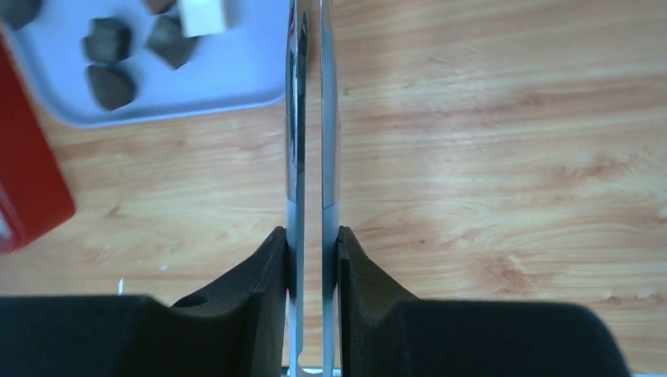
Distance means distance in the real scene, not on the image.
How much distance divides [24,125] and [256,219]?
20.1 cm

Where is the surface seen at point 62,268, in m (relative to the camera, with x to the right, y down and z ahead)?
(-0.295, 0.087, 0.377)

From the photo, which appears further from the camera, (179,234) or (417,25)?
(179,234)

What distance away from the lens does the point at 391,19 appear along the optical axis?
227mm

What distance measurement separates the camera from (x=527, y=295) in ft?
0.980

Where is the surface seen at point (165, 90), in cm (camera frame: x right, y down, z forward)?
(-12.9, -7.5, 26.8)

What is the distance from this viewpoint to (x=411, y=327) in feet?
0.104

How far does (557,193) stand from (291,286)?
22.7cm

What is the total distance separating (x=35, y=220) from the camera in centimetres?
29.1

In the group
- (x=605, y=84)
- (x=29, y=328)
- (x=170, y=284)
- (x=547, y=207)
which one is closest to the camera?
(x=29, y=328)

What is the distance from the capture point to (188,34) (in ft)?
0.757

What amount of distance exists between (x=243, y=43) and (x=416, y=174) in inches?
6.16

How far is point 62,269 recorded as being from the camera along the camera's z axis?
1.241 feet

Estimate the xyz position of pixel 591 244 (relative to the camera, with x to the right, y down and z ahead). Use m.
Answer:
(0.197, 0.042, 0.270)

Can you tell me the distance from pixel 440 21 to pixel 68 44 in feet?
0.892

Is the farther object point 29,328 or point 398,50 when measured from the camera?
point 398,50

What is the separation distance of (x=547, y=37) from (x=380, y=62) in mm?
102

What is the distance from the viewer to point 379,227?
0.962 feet

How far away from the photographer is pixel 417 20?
0.737 feet

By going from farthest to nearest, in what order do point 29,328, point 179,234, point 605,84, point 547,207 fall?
point 179,234 → point 547,207 → point 605,84 → point 29,328

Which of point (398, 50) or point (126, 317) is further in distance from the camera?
point (398, 50)

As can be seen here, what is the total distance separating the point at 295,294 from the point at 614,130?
240mm

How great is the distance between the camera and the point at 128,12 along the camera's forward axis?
0.810 feet
